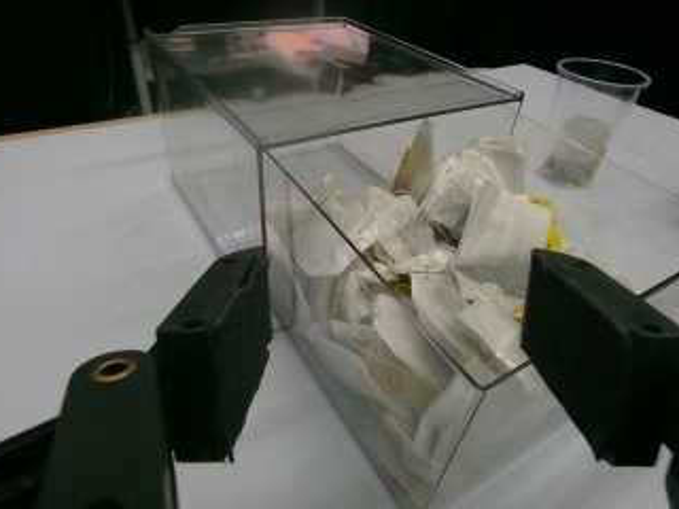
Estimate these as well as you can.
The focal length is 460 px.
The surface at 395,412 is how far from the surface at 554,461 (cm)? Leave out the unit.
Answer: 10
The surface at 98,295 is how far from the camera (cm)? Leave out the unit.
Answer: 27
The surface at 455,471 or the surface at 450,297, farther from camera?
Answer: surface at 450,297
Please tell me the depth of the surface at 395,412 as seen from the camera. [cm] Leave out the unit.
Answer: 16
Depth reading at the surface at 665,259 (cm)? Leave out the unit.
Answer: 21
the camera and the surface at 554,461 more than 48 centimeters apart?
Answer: Nope.
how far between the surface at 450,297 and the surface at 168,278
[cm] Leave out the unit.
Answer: 17
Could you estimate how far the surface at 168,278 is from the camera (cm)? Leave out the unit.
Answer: 28
